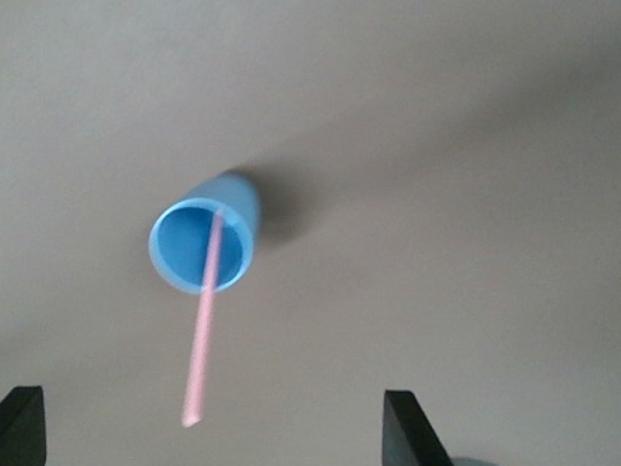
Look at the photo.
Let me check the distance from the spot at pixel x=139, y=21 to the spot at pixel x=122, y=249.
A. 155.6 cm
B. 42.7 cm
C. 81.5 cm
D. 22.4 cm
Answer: D
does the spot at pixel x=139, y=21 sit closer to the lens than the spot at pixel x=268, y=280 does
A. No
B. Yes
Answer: B
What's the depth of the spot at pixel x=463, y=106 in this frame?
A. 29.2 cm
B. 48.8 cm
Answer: B
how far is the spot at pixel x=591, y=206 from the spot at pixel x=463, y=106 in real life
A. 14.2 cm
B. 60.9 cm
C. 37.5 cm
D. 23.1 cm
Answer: A
